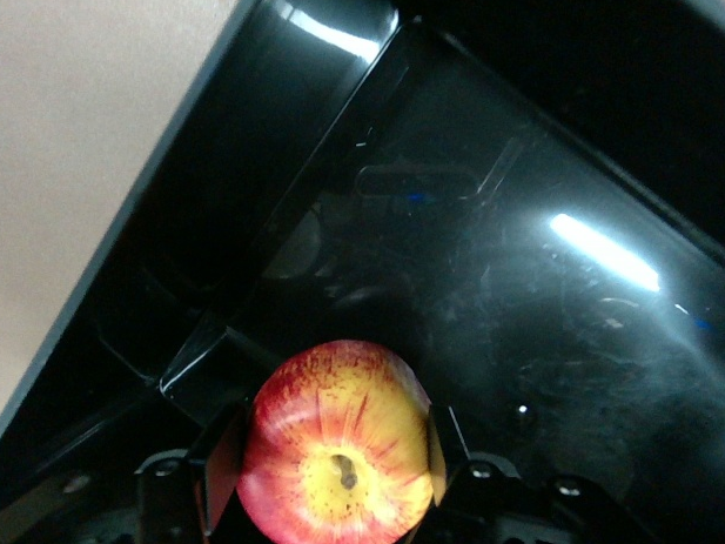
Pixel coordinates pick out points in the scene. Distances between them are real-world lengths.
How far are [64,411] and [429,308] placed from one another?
14.9 centimetres

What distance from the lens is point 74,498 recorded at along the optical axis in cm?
10.2

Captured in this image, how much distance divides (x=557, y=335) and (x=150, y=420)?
0.642 feet

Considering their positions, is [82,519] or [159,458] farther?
[159,458]

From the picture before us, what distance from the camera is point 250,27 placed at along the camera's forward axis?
0.104m

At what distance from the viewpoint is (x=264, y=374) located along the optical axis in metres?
0.227

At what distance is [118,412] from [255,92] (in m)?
0.162

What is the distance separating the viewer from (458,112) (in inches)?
7.56

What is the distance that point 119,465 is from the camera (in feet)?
0.629

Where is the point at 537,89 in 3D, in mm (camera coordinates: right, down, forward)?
(69, -71, 177)

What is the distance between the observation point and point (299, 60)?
136 millimetres

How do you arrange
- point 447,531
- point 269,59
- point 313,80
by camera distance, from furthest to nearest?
point 313,80, point 269,59, point 447,531

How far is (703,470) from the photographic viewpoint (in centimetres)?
20.6

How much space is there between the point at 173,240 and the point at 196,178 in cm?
2.6

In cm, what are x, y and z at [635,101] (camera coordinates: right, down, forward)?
(8.2, -5.1, 13.5)

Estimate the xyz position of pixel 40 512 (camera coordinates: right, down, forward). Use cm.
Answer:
(-6.9, 5.2, 9.7)

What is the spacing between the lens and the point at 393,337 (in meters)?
0.215

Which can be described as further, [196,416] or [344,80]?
[196,416]

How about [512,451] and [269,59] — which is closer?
[269,59]

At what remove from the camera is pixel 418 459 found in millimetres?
143

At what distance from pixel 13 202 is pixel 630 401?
1.033 feet

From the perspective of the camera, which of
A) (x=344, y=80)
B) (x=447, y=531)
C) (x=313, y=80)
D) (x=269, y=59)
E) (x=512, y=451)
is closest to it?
(x=447, y=531)

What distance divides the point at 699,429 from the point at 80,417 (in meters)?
0.266
